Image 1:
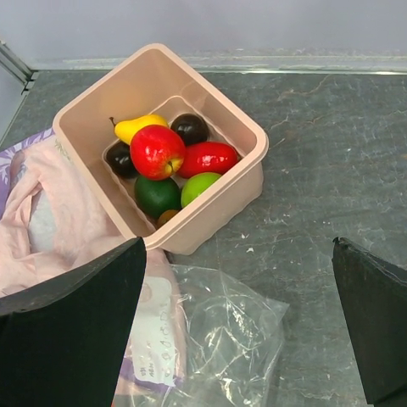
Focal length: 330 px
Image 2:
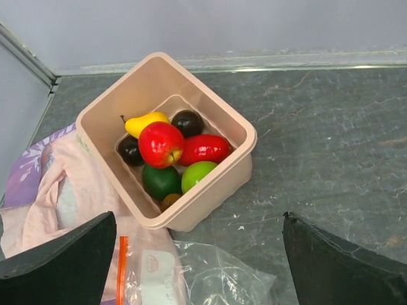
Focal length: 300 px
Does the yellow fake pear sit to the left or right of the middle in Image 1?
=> Left.
